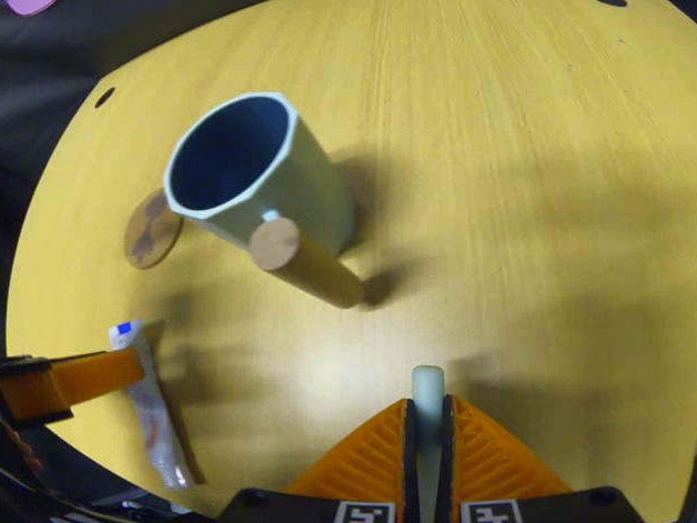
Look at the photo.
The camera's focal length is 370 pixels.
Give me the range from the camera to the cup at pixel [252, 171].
222 mm
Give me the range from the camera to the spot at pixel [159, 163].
336 mm
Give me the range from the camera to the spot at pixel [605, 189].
186 mm
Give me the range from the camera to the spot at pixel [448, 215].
218 mm
